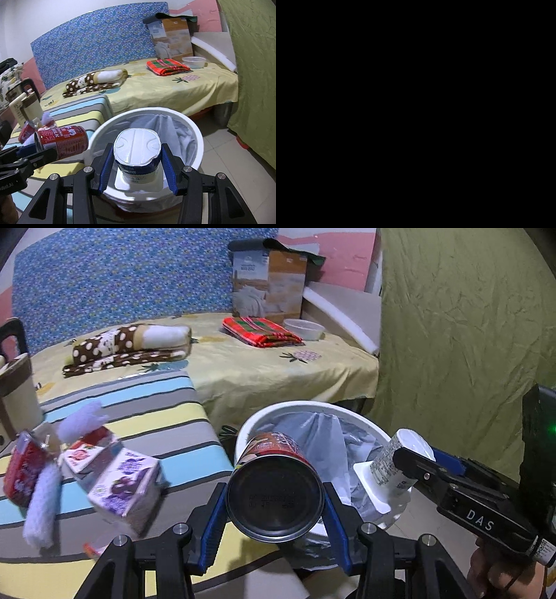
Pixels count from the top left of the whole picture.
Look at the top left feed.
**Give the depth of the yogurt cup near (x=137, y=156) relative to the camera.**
I'd estimate 4 in.

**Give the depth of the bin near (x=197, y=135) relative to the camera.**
I'd estimate 8 in.

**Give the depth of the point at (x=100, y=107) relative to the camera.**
I'd estimate 16 in.

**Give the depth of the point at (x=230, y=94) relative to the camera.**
I'd estimate 24 in.

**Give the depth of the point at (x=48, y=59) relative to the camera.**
I'd estimate 46 in.

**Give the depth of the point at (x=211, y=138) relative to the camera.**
I'd estimate 31 in.

